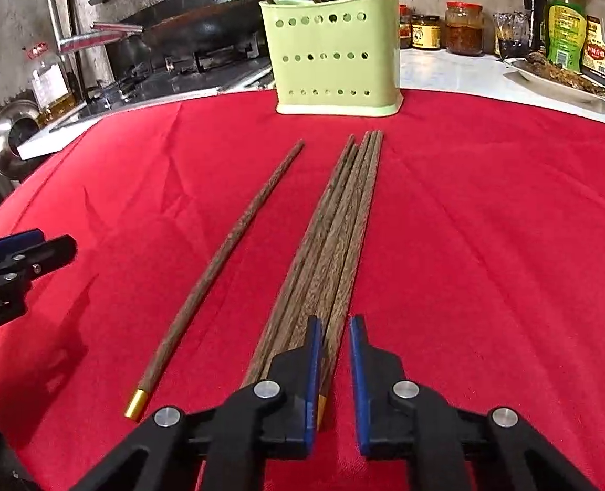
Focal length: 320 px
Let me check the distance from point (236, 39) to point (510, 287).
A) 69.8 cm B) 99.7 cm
A) 69.8 cm
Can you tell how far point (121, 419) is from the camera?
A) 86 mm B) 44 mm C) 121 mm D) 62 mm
C) 121 mm
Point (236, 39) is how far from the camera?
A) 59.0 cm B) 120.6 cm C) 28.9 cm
A) 59.0 cm
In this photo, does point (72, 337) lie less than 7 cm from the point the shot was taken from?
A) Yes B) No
B) No
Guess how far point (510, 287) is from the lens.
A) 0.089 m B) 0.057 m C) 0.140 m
C) 0.140 m
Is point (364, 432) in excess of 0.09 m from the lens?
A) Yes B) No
B) No
